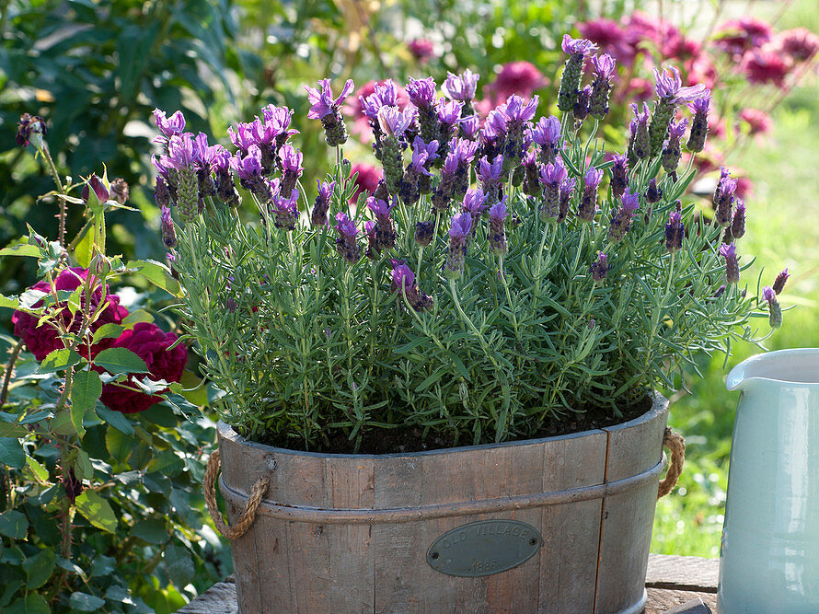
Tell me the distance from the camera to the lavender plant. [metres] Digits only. 1.19
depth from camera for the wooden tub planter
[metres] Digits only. 1.28
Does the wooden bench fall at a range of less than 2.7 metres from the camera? yes
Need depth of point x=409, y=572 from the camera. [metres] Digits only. 1.28
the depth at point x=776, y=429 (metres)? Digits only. 1.27
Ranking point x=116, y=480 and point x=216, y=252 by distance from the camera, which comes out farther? point x=116, y=480
